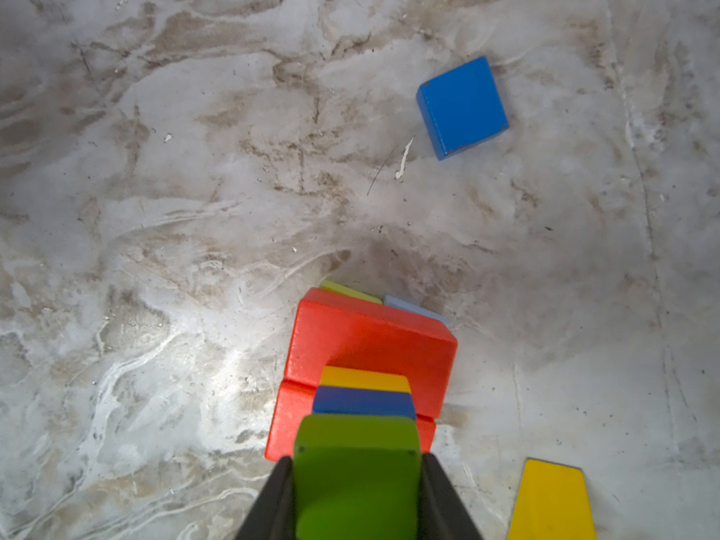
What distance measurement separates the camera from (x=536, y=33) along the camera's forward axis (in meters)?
0.164

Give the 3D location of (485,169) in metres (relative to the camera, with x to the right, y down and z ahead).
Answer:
(0.058, -0.044, 0.170)

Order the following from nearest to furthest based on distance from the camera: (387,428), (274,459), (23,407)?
(387,428) → (274,459) → (23,407)

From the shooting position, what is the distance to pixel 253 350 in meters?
0.180

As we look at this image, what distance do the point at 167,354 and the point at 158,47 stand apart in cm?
13.6

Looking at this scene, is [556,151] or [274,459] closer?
[274,459]

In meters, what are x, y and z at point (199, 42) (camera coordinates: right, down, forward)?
(-0.074, -0.098, 0.166)

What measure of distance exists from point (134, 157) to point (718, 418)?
30.5 centimetres

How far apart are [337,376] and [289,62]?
0.132 m

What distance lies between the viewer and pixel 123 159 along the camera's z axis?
17.2cm

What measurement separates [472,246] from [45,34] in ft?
0.719

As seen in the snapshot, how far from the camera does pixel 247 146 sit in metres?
0.170

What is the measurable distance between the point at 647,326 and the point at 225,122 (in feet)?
0.720

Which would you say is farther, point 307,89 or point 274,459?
point 307,89

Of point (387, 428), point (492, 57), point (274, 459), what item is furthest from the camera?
point (492, 57)

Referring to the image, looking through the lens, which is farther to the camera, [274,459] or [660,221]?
[660,221]

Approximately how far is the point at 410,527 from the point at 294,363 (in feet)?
0.216

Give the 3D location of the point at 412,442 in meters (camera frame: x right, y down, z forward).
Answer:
(0.012, 0.038, 0.087)

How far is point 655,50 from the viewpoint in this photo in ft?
0.537

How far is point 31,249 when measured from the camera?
177 millimetres

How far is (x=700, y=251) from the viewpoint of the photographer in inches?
6.79

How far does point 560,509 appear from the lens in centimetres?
17.3

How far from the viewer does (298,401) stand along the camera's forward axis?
0.442ft
